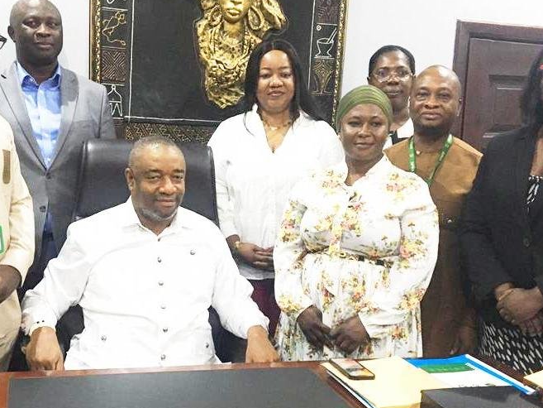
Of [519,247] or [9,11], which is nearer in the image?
[519,247]

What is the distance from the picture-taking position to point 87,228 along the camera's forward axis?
7.34 feet

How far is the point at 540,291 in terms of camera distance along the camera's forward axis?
2.17 meters

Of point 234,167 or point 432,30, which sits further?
point 432,30

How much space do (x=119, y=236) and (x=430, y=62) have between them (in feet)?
8.11

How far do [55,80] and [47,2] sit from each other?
0.32 m

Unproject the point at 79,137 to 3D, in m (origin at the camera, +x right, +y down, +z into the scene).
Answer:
(-0.78, -0.27, 2.72)

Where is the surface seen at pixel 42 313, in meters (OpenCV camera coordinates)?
(-0.71, 0.34, 2.07)

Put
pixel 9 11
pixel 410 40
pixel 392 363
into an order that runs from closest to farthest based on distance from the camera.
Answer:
pixel 392 363, pixel 9 11, pixel 410 40

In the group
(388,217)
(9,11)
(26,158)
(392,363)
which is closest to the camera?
(392,363)

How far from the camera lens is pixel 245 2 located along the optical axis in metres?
3.46

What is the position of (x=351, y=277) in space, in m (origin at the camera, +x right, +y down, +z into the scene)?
(0.25, 0.23, 2.09)

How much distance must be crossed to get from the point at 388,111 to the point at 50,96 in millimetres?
1420

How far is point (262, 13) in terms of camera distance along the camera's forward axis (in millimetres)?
3531

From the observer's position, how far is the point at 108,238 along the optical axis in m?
2.20

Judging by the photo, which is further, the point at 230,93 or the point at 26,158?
the point at 230,93

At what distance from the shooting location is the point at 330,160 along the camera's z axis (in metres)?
2.68

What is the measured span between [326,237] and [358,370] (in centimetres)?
58

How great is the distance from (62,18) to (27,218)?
1.57 meters

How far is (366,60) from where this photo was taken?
3823 mm

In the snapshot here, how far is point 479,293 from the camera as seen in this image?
7.58 ft

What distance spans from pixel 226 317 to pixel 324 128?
0.93m

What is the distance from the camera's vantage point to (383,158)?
222cm
